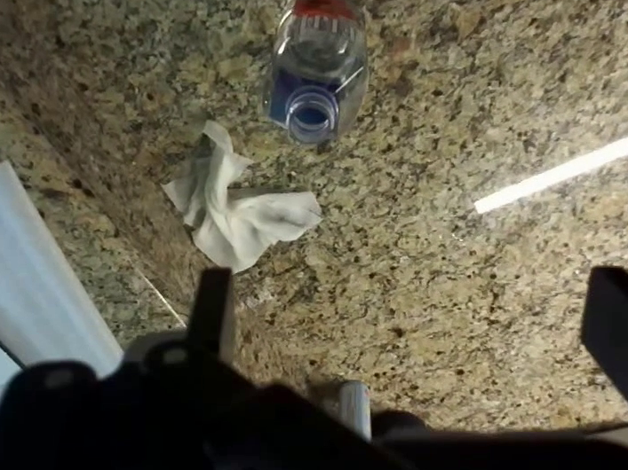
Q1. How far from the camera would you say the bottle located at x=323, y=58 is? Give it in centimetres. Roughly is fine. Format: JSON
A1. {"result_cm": 44}

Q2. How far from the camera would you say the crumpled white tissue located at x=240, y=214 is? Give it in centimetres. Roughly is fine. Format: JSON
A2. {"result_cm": 60}

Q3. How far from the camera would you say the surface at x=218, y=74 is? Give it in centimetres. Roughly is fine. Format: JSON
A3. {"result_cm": 54}

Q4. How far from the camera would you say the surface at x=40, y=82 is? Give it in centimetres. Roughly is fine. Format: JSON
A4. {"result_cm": 52}

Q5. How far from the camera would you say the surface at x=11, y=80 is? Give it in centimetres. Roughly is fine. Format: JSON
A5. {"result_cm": 48}

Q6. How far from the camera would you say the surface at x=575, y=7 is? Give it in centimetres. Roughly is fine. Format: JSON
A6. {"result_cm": 51}

